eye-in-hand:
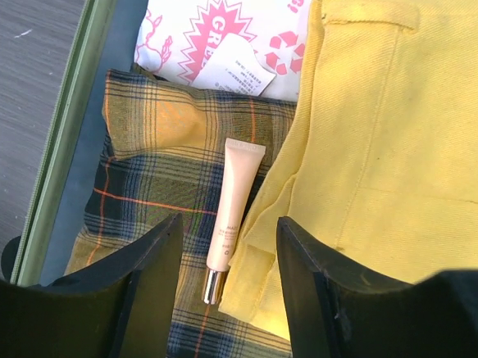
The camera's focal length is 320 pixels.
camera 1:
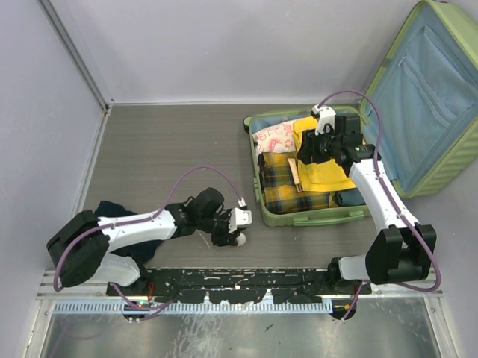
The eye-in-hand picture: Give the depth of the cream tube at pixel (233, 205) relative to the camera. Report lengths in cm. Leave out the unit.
24

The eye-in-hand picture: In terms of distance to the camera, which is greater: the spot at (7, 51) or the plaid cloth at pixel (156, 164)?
spot at (7, 51)

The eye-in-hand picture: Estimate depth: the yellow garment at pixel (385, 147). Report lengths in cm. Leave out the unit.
20

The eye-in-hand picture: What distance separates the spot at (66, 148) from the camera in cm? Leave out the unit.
23

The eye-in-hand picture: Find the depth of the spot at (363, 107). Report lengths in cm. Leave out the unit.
19

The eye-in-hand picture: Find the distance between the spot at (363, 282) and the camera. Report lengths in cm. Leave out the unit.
7

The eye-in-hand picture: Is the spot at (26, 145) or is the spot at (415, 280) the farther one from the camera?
spot at (26, 145)

